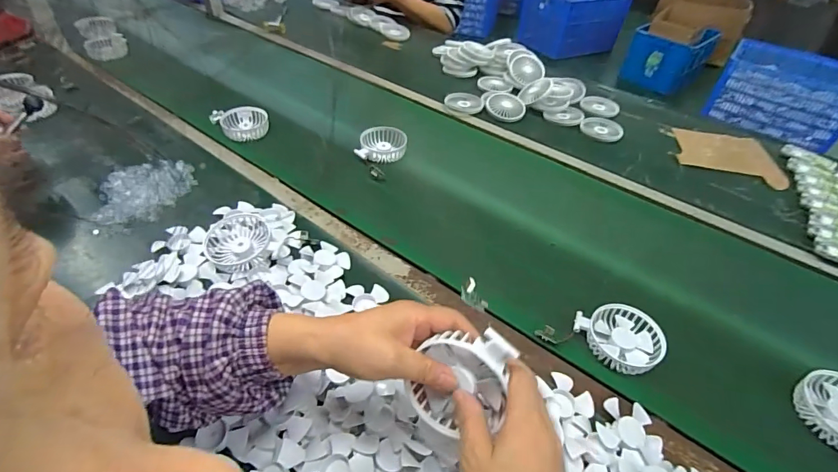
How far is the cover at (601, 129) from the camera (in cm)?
93.9
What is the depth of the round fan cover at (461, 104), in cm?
98.0
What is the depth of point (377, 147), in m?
0.807
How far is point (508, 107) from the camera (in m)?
0.946
